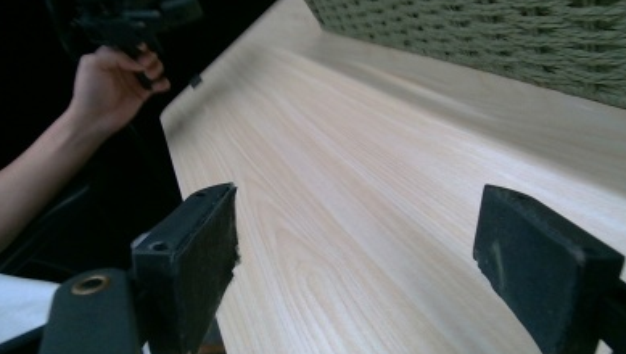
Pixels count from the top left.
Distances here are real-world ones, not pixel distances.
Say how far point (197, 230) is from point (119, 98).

I'd say 473 mm.

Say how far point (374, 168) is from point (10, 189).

I'd say 470 mm.

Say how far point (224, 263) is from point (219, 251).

I'd say 5 mm.

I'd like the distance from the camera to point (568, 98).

Estimated at 185 mm.

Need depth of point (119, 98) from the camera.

Its depth is about 471 mm.

